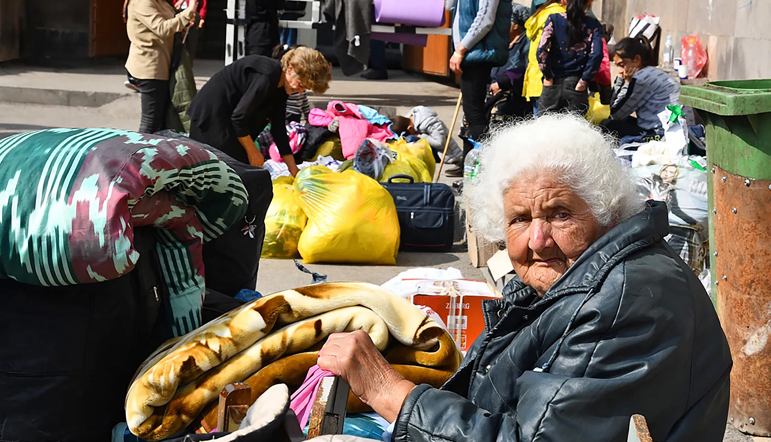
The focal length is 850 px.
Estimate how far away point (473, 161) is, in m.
5.676
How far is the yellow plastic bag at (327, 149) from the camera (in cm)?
693.0
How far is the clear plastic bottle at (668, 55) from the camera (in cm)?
877.3
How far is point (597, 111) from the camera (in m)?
7.500
